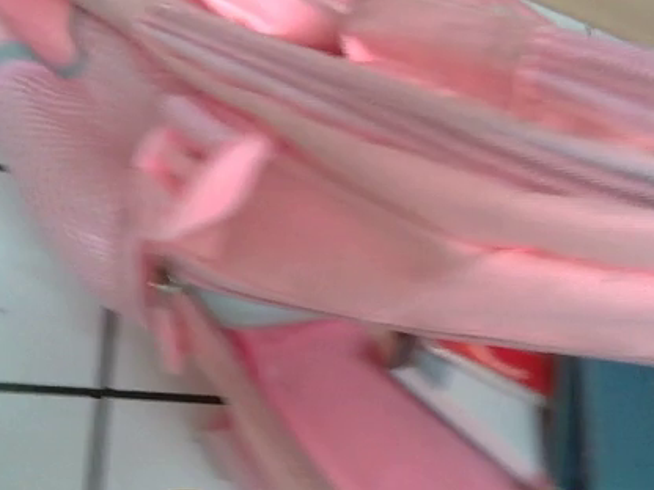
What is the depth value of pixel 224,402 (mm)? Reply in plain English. The z-distance from the camera to pixel 224,402 is 260 millimeters.
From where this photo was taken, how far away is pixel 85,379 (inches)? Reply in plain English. Measured from the camera, pixel 85,379 is 9.6 inches away.
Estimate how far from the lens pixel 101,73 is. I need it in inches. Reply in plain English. The camera sees pixel 101,73 at a depth of 8.2 inches.
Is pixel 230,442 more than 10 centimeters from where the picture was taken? Yes
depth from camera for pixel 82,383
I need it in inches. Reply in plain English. In this image, the depth of pixel 82,383 is roughly 9.5 inches.
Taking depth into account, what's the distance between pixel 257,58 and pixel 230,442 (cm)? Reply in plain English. The straight-line distance between pixel 257,58 and pixel 230,442 is 15.9 centimeters.
